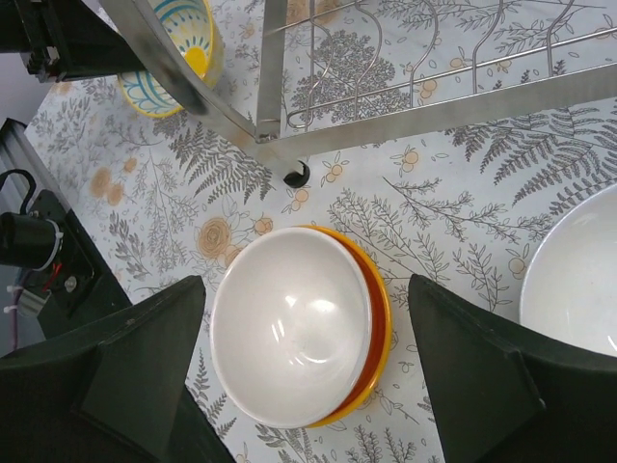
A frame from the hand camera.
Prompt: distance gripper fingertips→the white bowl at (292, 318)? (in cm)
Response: 13cm.

